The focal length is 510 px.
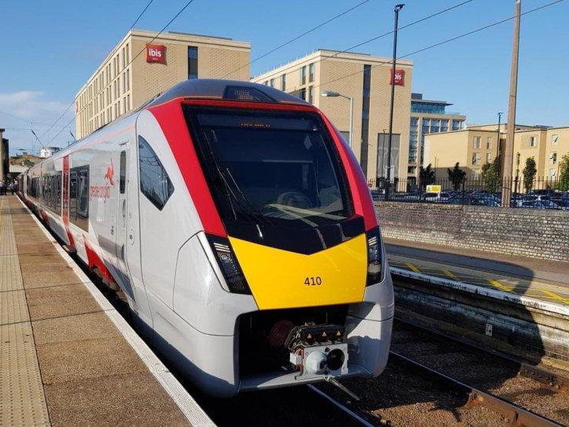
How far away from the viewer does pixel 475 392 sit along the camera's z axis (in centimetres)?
612

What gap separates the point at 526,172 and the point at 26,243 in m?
47.0

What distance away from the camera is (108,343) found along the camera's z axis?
5294 millimetres

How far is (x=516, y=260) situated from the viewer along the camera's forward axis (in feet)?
49.2

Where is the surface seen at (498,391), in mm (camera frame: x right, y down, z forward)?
(2703, 2254, 6669)

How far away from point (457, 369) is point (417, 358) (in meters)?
0.57

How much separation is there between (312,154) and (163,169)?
62.3 inches

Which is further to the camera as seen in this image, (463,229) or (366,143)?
(366,143)

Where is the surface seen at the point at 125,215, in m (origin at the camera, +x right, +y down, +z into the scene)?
(-1.89, 0.03, 5.97)

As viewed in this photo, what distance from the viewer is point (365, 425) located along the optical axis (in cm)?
507

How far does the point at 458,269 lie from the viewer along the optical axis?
13167 millimetres

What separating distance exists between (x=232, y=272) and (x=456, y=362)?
4835 millimetres

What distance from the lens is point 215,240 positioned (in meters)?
4.28

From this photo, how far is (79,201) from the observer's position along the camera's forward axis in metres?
9.42

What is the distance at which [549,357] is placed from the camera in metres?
7.93

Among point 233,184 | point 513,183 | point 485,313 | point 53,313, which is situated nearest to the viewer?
point 233,184

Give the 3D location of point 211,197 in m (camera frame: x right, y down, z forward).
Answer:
(-0.65, -0.15, 4.54)

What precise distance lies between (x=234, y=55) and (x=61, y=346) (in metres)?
59.5

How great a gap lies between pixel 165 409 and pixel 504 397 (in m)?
4.53

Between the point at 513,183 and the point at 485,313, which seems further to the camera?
the point at 513,183

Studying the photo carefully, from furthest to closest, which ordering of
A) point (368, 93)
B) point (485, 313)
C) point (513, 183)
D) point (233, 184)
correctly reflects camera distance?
point (368, 93) > point (513, 183) > point (485, 313) > point (233, 184)

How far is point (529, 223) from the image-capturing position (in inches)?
598
